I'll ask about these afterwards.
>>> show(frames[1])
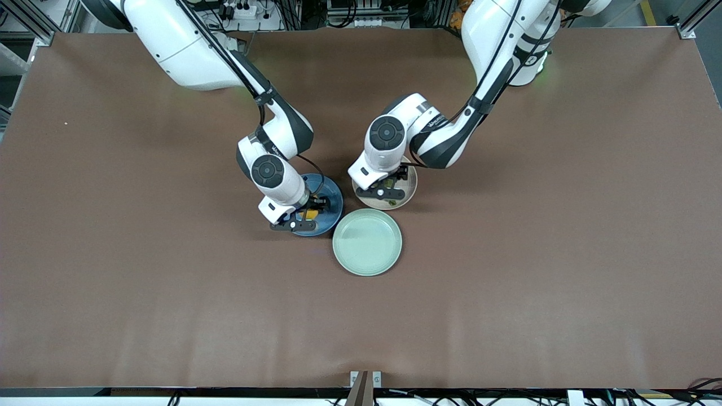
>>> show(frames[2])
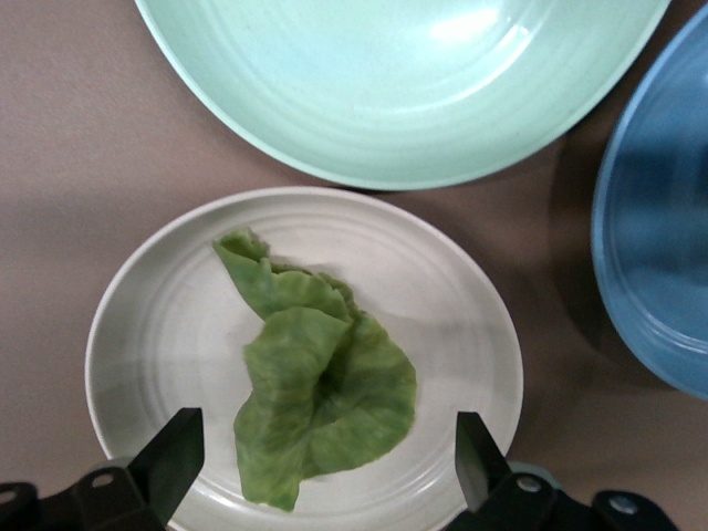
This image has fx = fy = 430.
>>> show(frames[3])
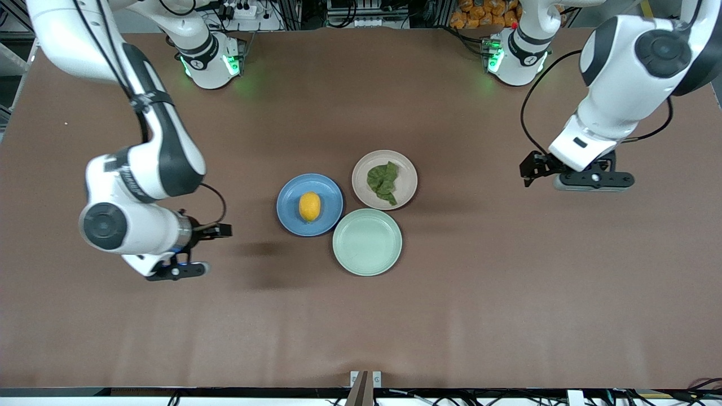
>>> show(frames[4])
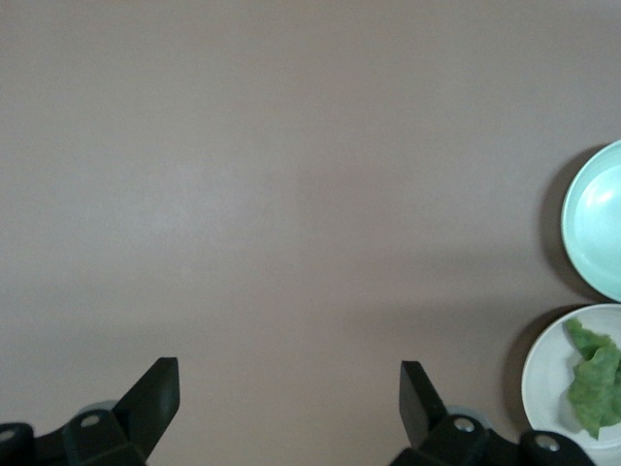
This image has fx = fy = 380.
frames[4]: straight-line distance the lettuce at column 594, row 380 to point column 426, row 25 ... 0.46 meters
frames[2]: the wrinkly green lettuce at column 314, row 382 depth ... 0.19 meters
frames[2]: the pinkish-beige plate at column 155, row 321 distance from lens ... 0.20 meters
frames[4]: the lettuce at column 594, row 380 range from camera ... 0.43 meters
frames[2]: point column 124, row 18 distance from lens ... 0.17 meters
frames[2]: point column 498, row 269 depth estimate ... 0.20 meters
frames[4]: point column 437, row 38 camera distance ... 0.46 meters
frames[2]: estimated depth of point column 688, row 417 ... 0.23 meters
